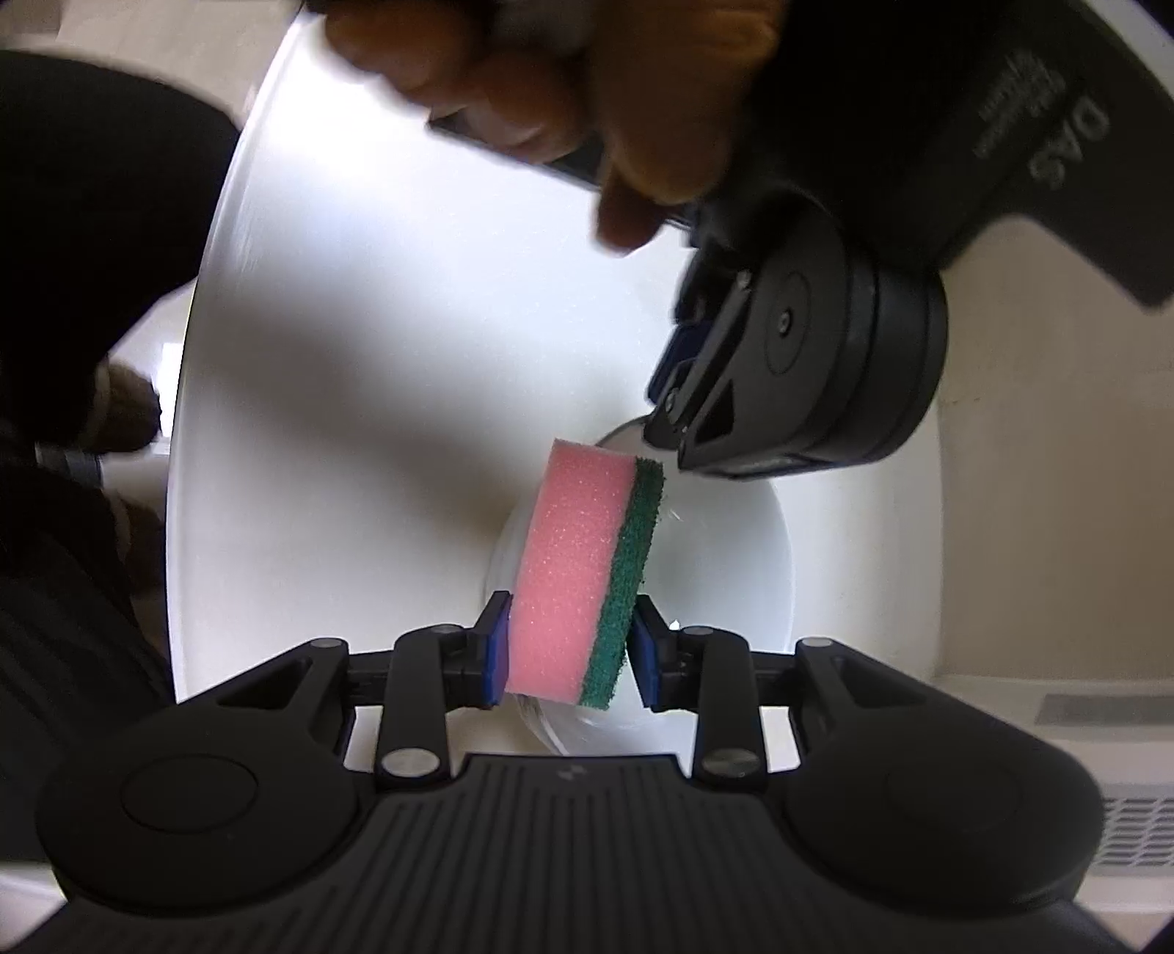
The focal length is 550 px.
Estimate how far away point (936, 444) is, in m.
0.479
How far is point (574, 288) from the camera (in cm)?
28.8
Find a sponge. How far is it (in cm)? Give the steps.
Position in the image: (596, 505)
Edge pixels: (550, 699), (610, 450)
Apparent size = √((610 − 550)² + (699 − 450)²) = 256 px
Actual size ≈ 6.5 cm
Distance = focal length × actual size / apparent size = 550 × 6.5 / 256 = 14.0 cm
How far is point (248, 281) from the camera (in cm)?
19.2
